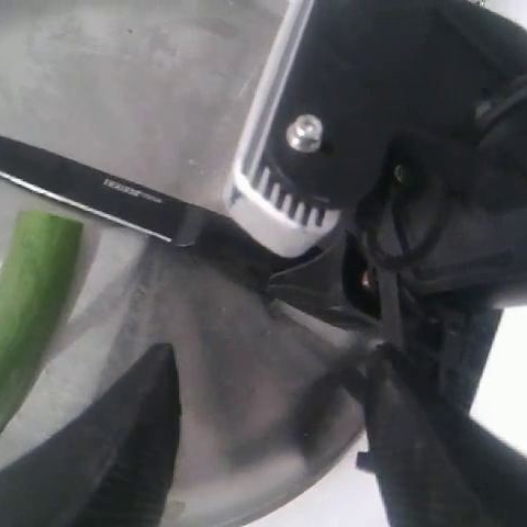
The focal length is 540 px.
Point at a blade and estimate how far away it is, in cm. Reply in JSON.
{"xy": [129, 203], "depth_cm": 23.3}
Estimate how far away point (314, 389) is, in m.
0.246
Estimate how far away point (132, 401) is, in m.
0.090
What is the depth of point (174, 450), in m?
0.112
